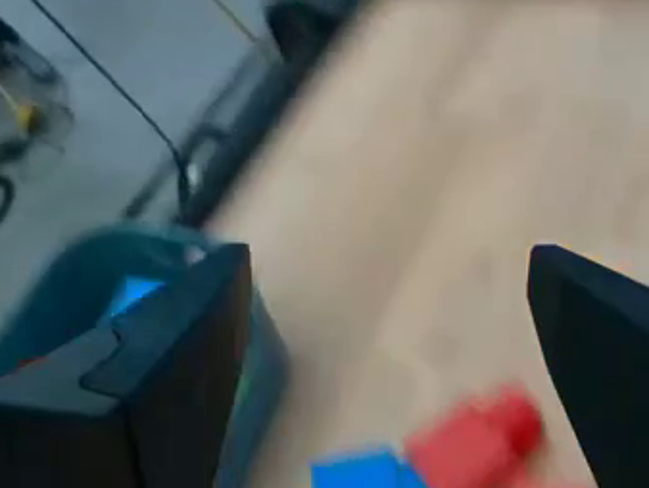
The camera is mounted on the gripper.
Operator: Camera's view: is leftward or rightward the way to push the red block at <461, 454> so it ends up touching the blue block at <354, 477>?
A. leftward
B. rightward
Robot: A.
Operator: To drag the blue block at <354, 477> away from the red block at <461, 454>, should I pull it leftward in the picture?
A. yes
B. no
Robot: A.
